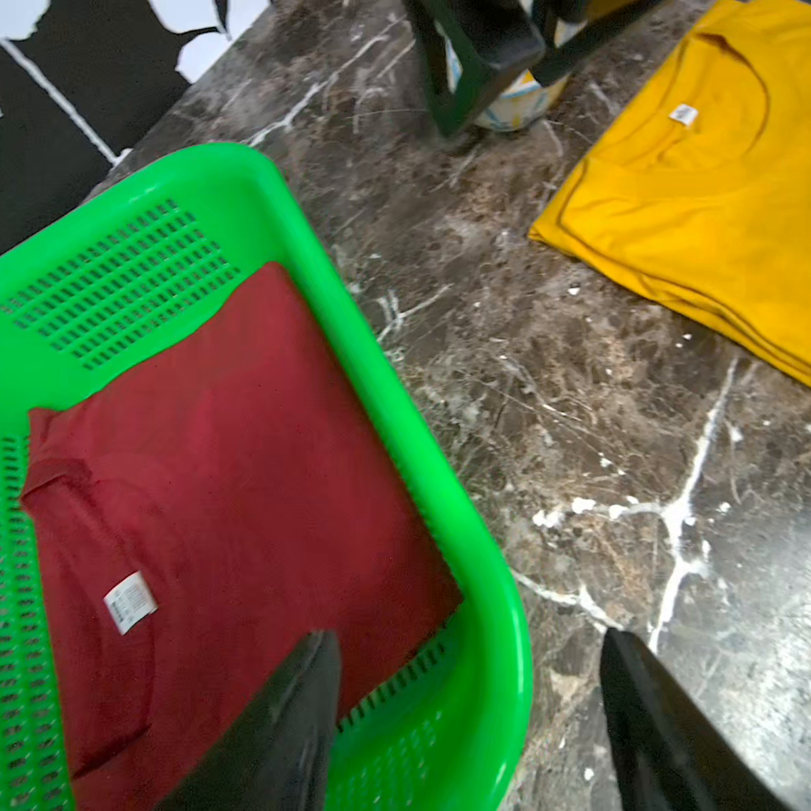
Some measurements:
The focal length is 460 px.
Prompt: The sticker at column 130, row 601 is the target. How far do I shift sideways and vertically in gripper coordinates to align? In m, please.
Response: left: 0.199 metres, down: 0.134 metres

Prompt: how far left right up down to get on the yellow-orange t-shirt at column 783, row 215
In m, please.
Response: right: 0.211 metres, up: 0.051 metres

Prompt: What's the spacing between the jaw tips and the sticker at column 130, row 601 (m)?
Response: roughly 0.270 metres

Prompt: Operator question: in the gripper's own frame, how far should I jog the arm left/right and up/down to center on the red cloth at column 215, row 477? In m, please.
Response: left: 0.163 metres, down: 0.089 metres

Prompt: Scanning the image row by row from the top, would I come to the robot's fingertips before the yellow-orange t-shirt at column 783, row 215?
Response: no

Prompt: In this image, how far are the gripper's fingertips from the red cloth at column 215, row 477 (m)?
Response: roughly 0.257 metres

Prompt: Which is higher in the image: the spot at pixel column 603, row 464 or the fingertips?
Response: the spot at pixel column 603, row 464

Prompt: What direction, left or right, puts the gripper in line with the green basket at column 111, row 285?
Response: left

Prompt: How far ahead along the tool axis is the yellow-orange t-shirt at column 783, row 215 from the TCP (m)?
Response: roughly 0.261 metres

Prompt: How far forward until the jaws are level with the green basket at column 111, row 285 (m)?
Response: roughly 0.249 metres

